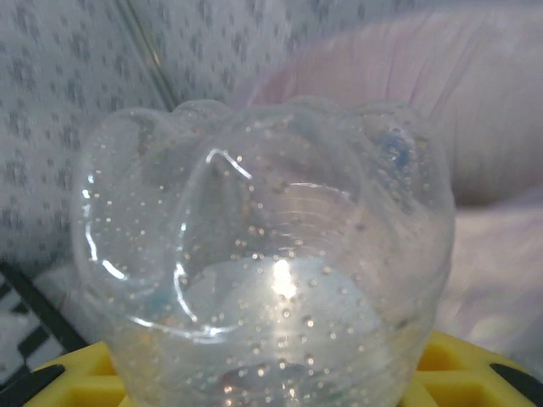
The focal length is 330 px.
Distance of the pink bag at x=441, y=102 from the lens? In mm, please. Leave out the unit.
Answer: 351
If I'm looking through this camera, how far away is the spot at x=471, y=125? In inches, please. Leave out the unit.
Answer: 13.7
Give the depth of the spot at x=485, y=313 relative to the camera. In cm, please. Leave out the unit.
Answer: 17.6
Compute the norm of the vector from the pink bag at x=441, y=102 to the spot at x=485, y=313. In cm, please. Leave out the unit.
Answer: 25.1
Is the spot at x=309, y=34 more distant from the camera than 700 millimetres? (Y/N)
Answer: N
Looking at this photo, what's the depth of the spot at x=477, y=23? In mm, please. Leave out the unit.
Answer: 292
